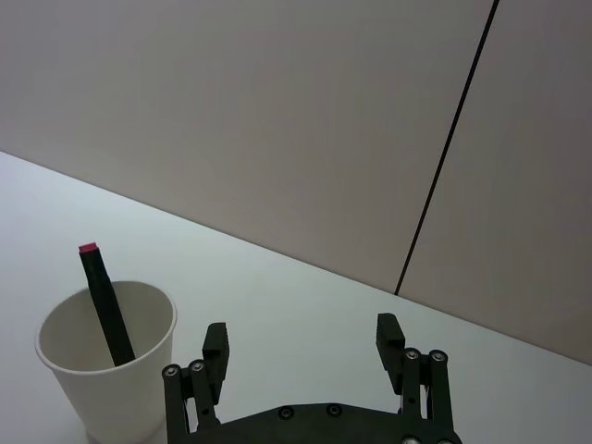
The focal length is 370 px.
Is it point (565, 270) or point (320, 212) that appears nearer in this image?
point (565, 270)

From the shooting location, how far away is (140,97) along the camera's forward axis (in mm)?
524

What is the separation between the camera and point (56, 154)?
2.138 ft

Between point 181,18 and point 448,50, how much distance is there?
31.4 cm

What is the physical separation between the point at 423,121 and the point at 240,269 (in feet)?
0.99

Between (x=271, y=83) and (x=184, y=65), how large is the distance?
0.418ft

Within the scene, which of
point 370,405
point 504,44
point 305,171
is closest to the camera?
point 504,44

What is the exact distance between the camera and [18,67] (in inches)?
23.20

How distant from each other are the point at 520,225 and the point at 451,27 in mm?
213

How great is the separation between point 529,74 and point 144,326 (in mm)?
404

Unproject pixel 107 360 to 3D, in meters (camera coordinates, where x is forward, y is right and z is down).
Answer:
(0.308, -0.158, 0.117)

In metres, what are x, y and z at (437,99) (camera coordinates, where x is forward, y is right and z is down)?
(0.368, 0.146, -0.125)

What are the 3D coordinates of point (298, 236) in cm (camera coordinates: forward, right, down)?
(51.9, 0.6, 2.0)

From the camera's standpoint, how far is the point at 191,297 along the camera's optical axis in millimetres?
456

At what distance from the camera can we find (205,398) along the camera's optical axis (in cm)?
14.3

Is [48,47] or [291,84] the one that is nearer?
[291,84]

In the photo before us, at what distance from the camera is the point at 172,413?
136mm

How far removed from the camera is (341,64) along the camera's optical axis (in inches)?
15.48

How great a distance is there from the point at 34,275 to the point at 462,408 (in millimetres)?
519

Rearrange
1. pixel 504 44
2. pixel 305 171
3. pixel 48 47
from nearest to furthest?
pixel 504 44
pixel 305 171
pixel 48 47

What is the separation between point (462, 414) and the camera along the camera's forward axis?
0.36m

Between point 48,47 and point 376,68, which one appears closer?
point 376,68

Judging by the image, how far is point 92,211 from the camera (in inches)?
22.68
